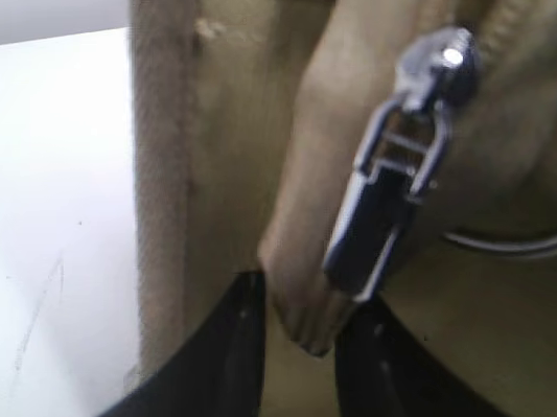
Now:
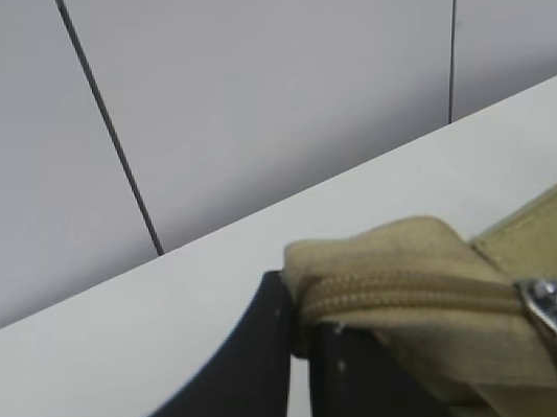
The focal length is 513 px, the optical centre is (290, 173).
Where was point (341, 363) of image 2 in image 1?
on the gripper
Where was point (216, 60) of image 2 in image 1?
out of view
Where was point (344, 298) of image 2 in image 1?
moved
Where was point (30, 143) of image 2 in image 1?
out of view
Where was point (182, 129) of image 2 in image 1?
out of view
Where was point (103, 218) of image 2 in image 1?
out of view
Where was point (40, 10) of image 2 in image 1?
out of view
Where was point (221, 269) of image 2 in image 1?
out of view
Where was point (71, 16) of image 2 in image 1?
out of view
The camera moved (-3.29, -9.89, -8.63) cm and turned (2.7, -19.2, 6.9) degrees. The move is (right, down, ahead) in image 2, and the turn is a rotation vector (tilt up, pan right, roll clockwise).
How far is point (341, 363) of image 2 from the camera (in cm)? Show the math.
In image 1: it moves with the camera, so can't triangulate
Depth by eye ~ 8.0 cm
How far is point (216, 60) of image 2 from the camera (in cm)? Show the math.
In image 1: out of view, so can't triangulate
Depth by eye ~ 43.6 cm
